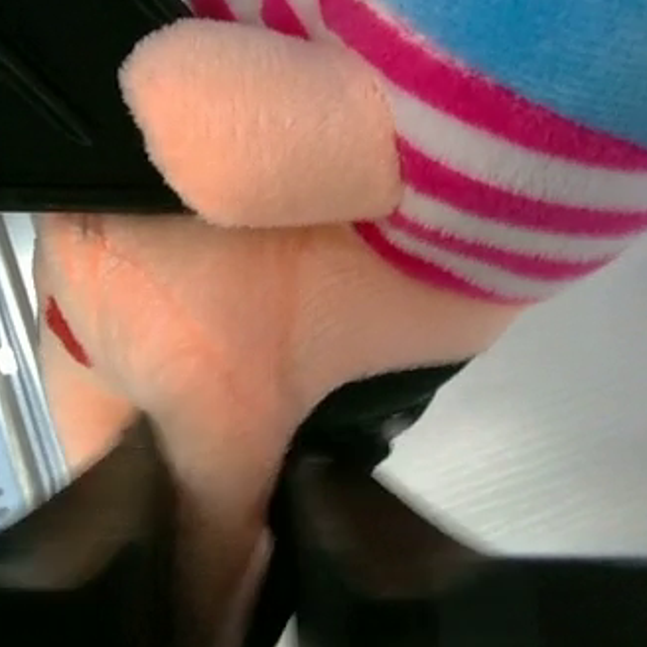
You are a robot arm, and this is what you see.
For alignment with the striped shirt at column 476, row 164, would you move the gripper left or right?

right

